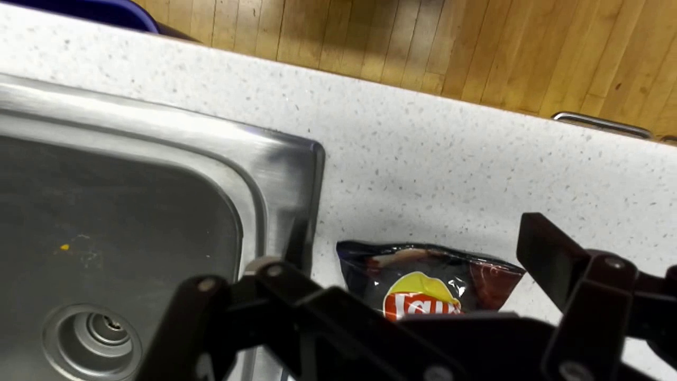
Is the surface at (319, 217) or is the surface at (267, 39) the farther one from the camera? It would be the surface at (267, 39).
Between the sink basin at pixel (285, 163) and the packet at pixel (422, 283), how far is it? It's about 118 millimeters.
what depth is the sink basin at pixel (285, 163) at 251 millimeters.
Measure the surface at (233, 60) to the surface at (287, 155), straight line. Roughly 66 millimeters in a straight line.
